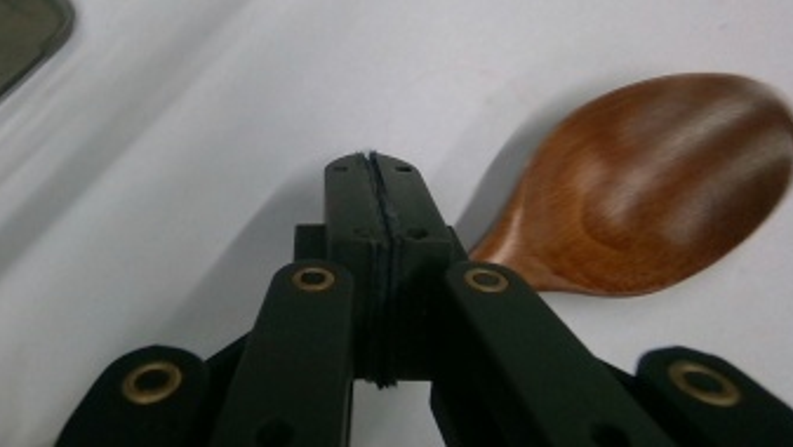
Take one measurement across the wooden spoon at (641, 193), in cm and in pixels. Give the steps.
Physical size ≈ 4.2 cm
Edge pixels: (567, 120), (709, 261)
Apparent size = sqrt((709 - 567)^2 + (261 - 120)^2) = 200 px
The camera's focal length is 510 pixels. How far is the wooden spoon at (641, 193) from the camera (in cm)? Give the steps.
Distance from the camera = focal length * physical size / apparent size = 510 * 4.2 / 200 = 10.7 cm
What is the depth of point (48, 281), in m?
0.11
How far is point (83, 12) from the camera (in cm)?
13.2
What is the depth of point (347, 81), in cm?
13.0
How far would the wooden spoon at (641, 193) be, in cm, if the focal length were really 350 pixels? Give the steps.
Distance from the camera = focal length * physical size / apparent size = 350 * 4.2 / 200 = 7.3 cm
